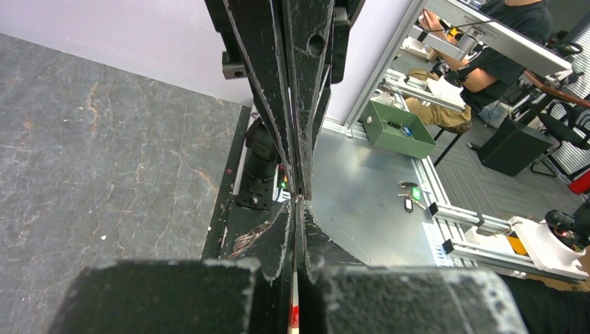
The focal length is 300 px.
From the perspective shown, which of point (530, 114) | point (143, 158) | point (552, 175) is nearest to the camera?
point (143, 158)

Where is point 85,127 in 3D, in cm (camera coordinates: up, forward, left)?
(8.0, 59.6, 43.0)

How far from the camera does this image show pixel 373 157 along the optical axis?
2.869 ft

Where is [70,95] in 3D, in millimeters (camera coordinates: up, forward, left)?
(156, 641, 495)

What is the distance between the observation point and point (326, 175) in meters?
0.751

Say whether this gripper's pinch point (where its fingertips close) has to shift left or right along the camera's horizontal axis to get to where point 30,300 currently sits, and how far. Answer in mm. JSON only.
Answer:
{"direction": "left", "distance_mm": 341}

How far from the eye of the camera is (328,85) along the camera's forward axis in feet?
0.645

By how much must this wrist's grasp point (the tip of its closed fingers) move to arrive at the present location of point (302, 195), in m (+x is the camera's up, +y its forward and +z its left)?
(0.004, 0.014, -0.003)

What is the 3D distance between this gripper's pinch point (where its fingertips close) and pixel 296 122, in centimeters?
4.1

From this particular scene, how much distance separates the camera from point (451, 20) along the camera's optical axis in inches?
32.82

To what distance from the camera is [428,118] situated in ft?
5.101

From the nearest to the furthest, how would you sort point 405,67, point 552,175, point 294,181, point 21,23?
point 294,181 → point 21,23 → point 405,67 → point 552,175

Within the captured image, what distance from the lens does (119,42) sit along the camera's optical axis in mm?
770

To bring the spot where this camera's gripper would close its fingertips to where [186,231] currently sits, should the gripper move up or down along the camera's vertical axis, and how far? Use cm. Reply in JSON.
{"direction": "down", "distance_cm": 9.1}

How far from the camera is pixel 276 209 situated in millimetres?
621

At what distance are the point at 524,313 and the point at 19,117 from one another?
1165 millimetres

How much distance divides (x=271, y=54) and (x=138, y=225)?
0.464 metres

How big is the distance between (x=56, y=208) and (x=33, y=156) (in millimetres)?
124

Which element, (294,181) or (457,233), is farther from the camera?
(457,233)

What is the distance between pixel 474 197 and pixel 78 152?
2.671 m

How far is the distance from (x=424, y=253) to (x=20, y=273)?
0.709 m

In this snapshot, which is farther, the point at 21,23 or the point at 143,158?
the point at 21,23

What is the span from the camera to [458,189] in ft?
8.097

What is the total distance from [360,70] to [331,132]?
0.628 ft

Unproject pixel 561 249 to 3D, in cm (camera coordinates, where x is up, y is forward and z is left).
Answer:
(-20.1, 73.2, -64.5)

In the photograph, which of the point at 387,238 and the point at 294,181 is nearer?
the point at 294,181

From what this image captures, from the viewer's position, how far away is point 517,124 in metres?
2.834
